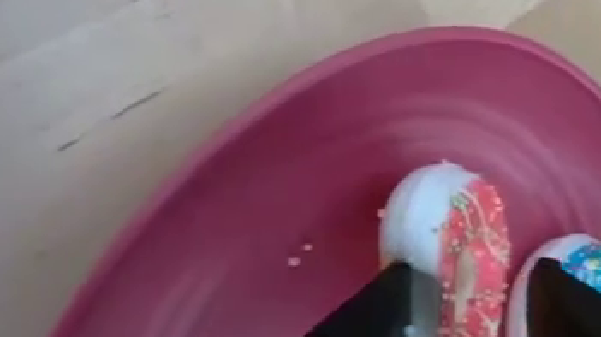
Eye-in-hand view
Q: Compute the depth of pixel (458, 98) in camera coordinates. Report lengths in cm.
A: 12.0 cm
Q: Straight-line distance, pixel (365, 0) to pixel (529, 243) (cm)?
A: 8.2 cm
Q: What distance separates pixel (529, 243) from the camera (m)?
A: 0.152 m
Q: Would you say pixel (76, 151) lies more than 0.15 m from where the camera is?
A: no
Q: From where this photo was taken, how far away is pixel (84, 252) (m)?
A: 0.105 m
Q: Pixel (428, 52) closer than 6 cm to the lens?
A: no
